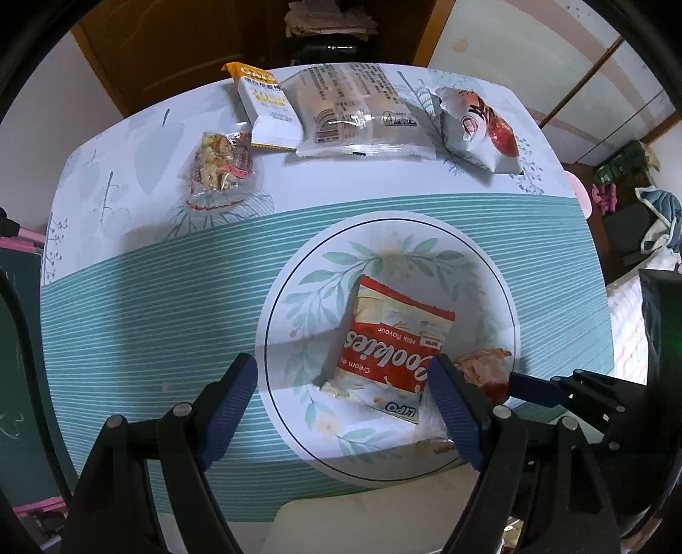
Prompt: Along the viewing direction, how far away is the spot at <440, 350>?
A) 97 mm
B) 167 mm
Response: B

Prompt: Can you tell if the spot at <203, 300> is more than 400 mm away from the camera?
A) Yes
B) No
Response: B

Prompt: What distance is there between the spot at <142, 136> and the spot at <345, 401>?
A) 148 mm
B) 310 mm
Response: B

Prompt: Check which of the spot at <142, 136> and the spot at <292, 507> is farther from the camera.
A) the spot at <292, 507>
B) the spot at <142, 136>
Response: B

